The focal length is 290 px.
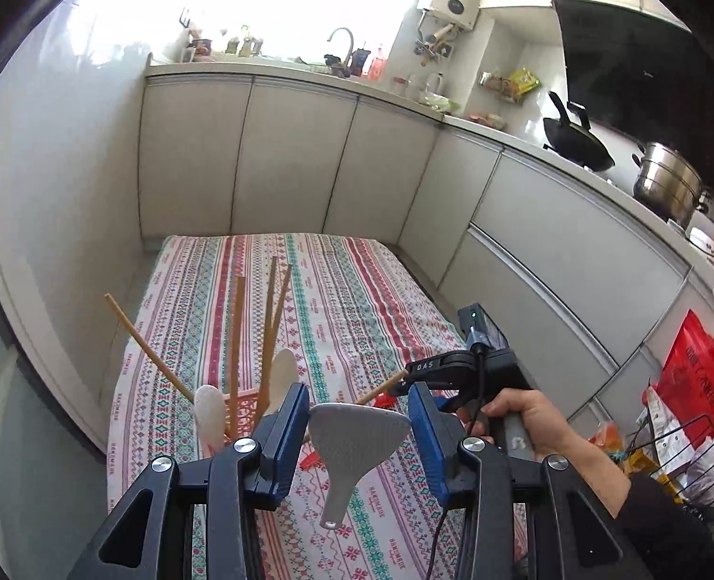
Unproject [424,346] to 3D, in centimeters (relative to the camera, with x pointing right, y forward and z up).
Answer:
(12.4, 51.1, -10.1)

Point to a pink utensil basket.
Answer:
(243, 411)

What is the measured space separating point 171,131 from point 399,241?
116.2cm

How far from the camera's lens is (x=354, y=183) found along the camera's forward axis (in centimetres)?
118.4

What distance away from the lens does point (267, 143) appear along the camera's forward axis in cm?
94.9

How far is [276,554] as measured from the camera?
0.633 feet

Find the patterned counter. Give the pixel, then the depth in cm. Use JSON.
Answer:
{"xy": [339, 305], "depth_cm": 55.7}

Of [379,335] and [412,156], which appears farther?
[412,156]

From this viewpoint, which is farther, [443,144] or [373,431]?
[443,144]

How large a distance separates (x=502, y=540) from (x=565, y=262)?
2.833 feet

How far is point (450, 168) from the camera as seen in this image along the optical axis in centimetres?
109.6

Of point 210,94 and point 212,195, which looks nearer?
point 210,94

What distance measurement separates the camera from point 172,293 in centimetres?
45.3

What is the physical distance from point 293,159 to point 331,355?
86.2cm

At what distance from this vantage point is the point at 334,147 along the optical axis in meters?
1.053

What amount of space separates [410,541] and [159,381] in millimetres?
375

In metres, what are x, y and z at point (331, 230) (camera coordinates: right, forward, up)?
(-0.114, 1.291, 0.271)

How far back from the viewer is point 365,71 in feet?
4.372

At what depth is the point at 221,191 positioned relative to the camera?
0.996 meters

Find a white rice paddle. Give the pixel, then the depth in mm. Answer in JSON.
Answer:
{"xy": [356, 444], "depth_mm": 115}
